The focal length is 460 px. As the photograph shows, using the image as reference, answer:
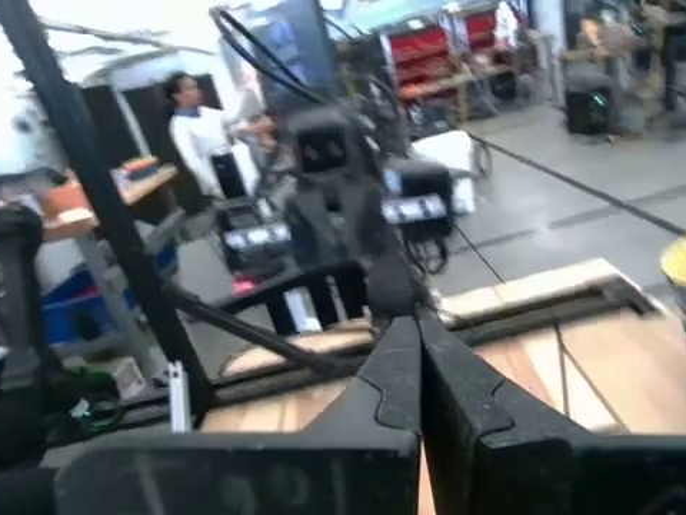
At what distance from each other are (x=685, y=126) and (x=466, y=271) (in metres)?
2.99

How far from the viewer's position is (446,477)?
0.08 meters

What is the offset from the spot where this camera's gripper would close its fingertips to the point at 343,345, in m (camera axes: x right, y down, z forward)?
(-0.015, 0.147, 0.771)

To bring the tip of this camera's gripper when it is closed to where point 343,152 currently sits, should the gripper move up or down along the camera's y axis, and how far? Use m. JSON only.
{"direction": "up", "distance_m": 0.105}

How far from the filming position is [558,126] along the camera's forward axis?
512.7 cm

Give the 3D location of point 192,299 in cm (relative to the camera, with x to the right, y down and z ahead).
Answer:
(-23.9, 6.7, 75.1)

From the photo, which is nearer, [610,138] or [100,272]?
[100,272]

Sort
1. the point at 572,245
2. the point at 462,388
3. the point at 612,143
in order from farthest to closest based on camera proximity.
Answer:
the point at 612,143, the point at 572,245, the point at 462,388

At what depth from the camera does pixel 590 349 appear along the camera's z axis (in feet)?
2.25

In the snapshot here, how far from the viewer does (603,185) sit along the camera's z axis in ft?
11.06

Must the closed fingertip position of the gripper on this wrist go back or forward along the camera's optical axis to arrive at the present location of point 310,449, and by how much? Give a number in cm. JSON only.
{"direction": "back", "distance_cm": 7.2}

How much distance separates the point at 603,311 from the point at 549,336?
105 mm

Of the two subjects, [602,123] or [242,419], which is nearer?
[242,419]

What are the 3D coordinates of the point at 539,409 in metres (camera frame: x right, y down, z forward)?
(0.027, 0.021, 0.062)

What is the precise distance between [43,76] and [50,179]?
2823 millimetres

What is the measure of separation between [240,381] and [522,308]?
530 mm

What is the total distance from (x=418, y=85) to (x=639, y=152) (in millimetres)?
2467

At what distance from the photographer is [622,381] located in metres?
0.61

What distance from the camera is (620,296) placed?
744 mm

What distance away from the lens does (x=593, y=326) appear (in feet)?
2.40

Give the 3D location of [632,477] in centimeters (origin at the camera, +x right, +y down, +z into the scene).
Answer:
(2.2, 1.7, 3.3)

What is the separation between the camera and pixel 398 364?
3.13 inches

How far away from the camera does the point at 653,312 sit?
706mm

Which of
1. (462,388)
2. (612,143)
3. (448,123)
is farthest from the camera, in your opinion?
(448,123)

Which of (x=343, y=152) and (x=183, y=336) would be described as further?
(x=183, y=336)

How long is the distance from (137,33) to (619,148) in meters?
4.63

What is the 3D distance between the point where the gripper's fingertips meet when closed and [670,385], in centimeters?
64.8
